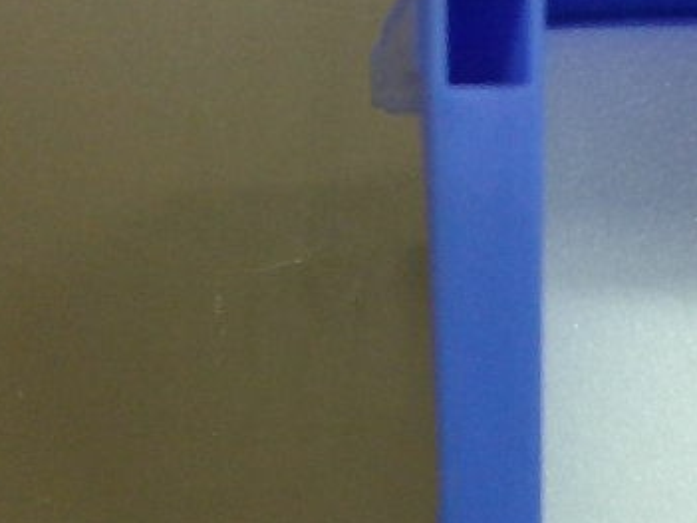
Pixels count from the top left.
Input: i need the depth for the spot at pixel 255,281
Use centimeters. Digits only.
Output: 33.6
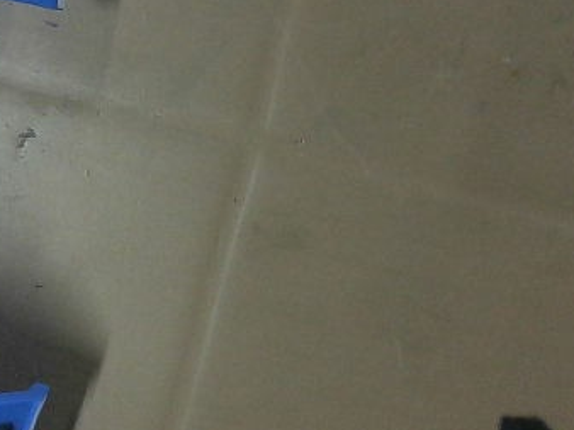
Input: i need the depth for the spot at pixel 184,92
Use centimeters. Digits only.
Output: 40.3
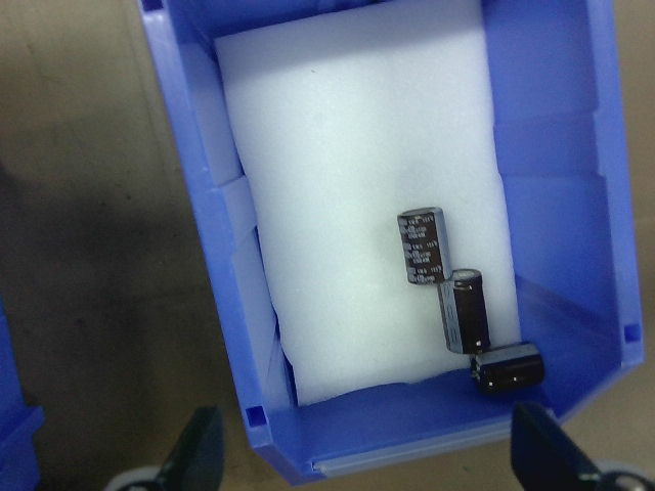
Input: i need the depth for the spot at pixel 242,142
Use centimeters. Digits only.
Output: 31.0
